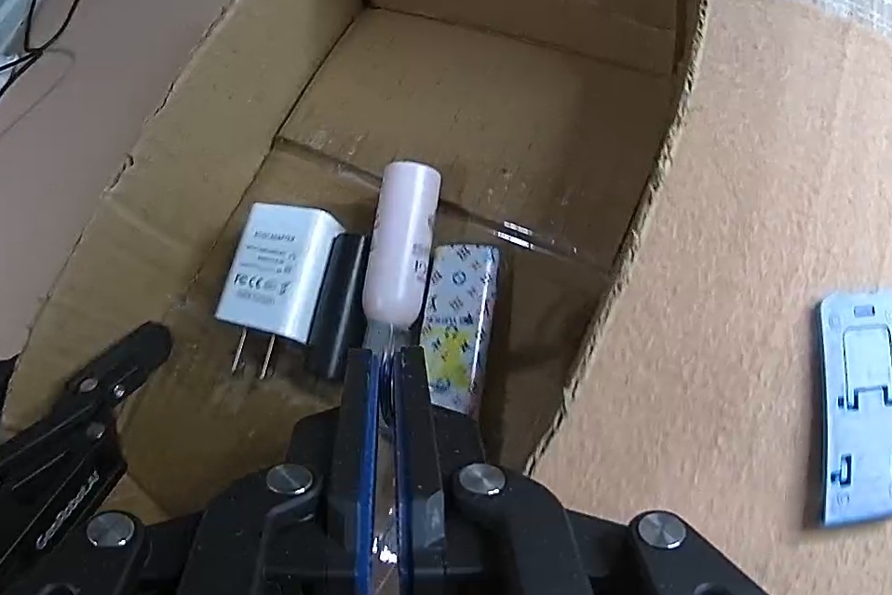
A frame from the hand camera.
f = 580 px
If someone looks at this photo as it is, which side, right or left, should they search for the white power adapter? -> left
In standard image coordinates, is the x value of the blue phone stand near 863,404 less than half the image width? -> no
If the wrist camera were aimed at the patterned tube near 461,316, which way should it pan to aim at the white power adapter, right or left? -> left
